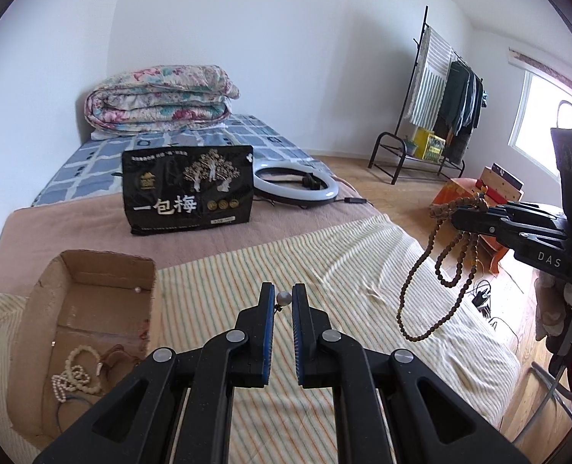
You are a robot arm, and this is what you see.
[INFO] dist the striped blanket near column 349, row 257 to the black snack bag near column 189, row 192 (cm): 30.9
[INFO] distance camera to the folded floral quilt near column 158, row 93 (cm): 80.2
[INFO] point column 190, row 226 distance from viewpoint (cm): 39.7
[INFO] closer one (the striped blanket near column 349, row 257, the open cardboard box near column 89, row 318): open cardboard box
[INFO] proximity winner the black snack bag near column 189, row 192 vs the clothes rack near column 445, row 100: black snack bag
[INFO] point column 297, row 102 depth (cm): 159.7
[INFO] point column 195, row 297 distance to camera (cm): 29.4
